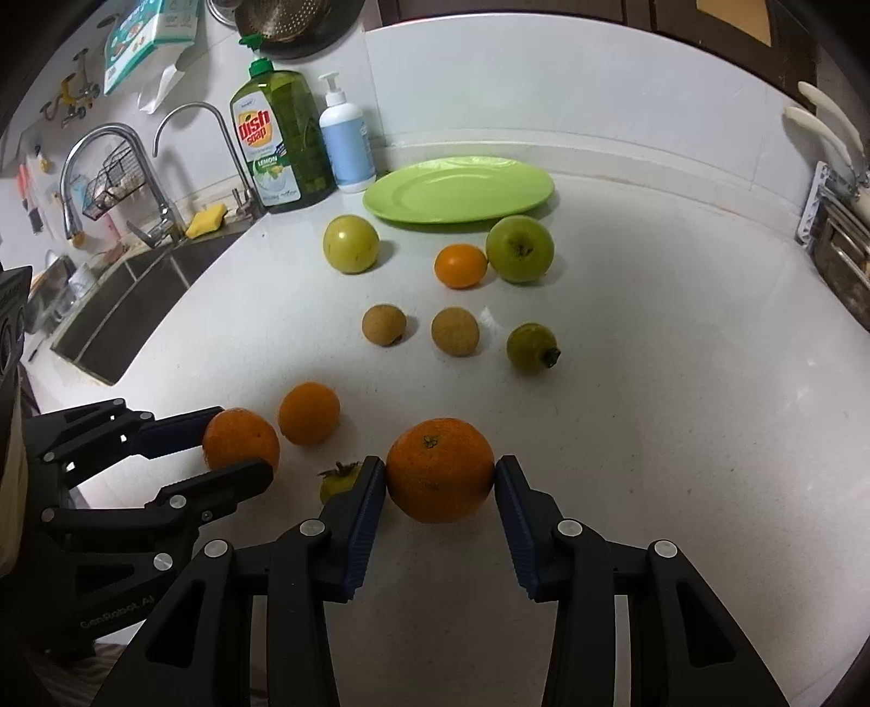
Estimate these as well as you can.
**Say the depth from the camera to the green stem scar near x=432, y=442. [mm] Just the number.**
117

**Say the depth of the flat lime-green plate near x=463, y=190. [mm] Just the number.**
361

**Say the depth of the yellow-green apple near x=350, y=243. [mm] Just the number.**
250

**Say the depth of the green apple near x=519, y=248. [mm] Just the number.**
214

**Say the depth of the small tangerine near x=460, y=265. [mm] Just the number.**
227

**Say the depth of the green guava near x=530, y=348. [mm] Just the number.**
175

